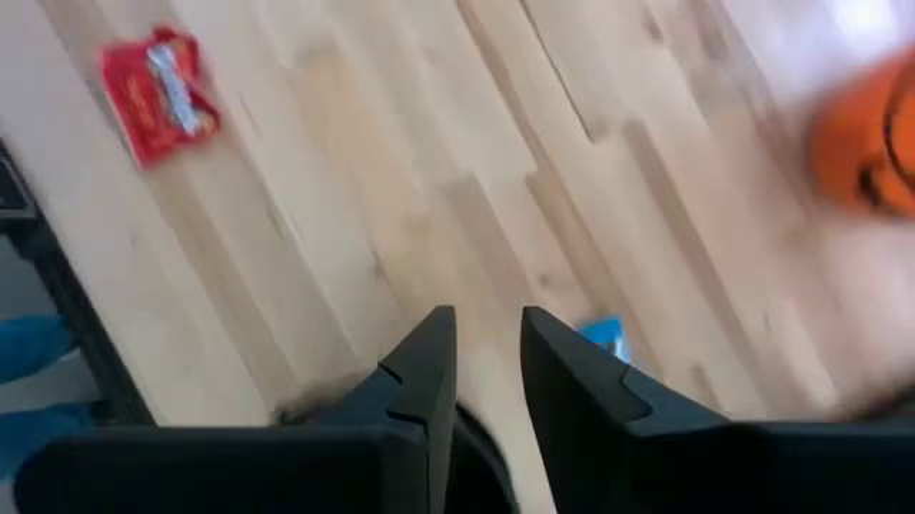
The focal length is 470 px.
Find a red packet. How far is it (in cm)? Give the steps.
Location: (150, 69)
Edges: (140, 41), (184, 145)
Size in the image = sqrt((184 - 140)**2 + (145 - 41)**2) = 113 px
Real size ~ 7.6 cm
Distance from the camera = focal length * real size / size in the image = 470 * 7.6 / 113 = 31.6 cm
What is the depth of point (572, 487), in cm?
7.8
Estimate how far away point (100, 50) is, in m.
0.313
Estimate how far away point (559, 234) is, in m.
0.338
